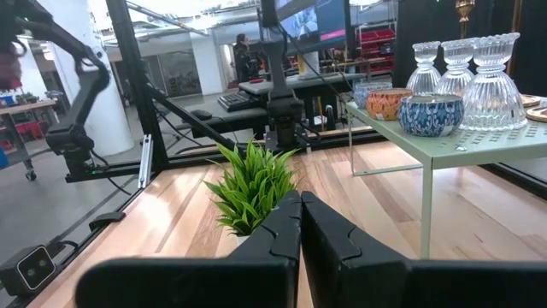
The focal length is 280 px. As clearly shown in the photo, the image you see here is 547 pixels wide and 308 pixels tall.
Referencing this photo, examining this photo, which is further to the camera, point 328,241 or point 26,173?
point 26,173

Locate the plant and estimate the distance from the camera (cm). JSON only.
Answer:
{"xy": [254, 188], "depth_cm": 31.3}

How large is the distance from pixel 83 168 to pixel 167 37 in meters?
2.950

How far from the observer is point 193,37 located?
10.561 feet

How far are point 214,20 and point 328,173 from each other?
10.248ft

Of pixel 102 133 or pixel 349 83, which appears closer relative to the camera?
pixel 349 83

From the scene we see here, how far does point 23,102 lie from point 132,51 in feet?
10.126

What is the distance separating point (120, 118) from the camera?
3327 millimetres

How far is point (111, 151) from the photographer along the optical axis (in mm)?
3337

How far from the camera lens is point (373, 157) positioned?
656 millimetres

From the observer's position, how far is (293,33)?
3.655 feet

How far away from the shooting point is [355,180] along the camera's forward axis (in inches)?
22.03

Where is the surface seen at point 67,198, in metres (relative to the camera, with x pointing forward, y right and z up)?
(2.280, -1.708, -0.368)

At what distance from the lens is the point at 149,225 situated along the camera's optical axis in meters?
0.497

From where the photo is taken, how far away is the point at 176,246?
1.410 ft

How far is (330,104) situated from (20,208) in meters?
2.579

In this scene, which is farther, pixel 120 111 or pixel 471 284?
pixel 120 111

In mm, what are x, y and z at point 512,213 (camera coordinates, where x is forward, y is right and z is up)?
(398, 348, -86)
